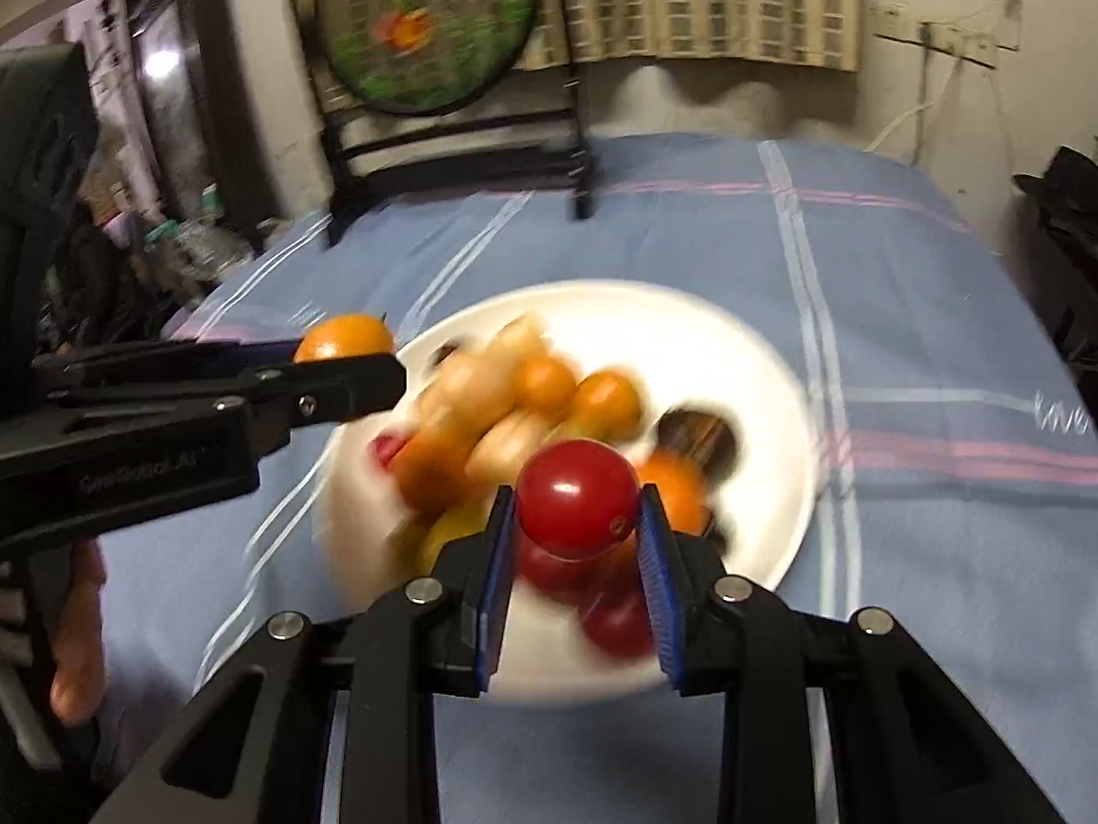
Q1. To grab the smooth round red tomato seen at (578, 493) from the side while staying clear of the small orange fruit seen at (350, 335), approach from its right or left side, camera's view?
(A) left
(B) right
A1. B

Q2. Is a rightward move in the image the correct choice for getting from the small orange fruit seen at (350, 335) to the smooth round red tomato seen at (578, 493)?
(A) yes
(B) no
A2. A

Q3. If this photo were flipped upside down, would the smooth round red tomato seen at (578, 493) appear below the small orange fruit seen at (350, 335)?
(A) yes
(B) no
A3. B

